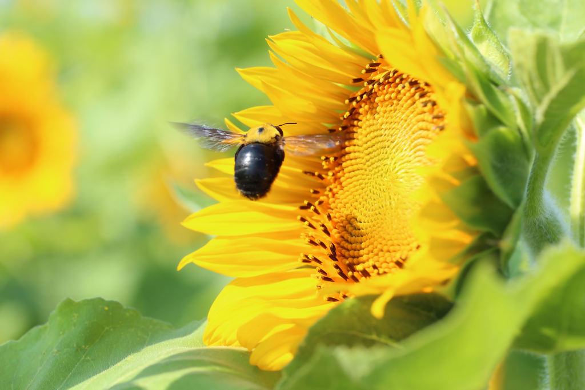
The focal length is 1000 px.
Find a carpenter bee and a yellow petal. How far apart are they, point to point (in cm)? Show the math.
Carpenter bee: pixel (261, 151), depth ≈ 30.1 cm
Yellow petal: pixel (246, 256), depth ≈ 29.0 cm
Gap in the image plane ≈ 3.1 cm
Depth gap = 30.1 - 29.0 = 1.1 cm
Total distance = √(gap in the image plane² + depth gap²) = √(3.1² + 1.1²) = 3.3 cm
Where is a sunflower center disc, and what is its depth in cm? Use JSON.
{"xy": [380, 174], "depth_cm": 27.7}
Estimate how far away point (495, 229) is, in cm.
23.2
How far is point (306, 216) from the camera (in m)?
0.299
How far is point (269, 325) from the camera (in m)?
0.265
